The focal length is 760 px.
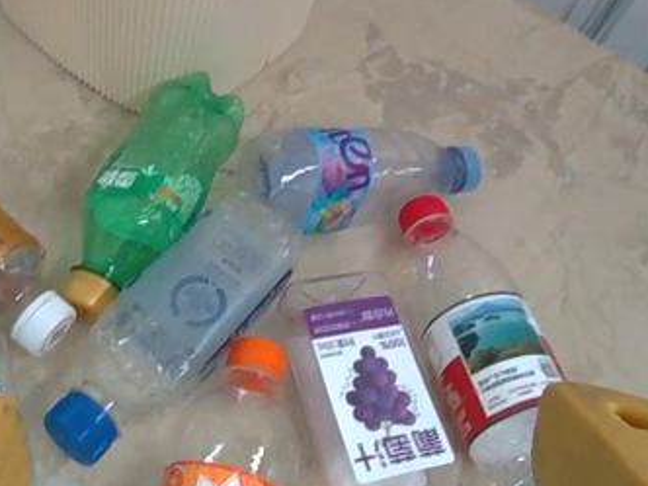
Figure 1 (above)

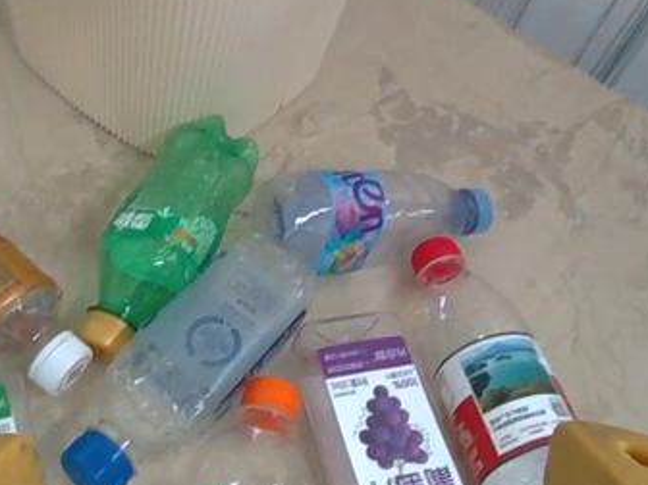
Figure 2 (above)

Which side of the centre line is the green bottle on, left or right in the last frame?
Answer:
Left
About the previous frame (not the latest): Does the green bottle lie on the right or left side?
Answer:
Left
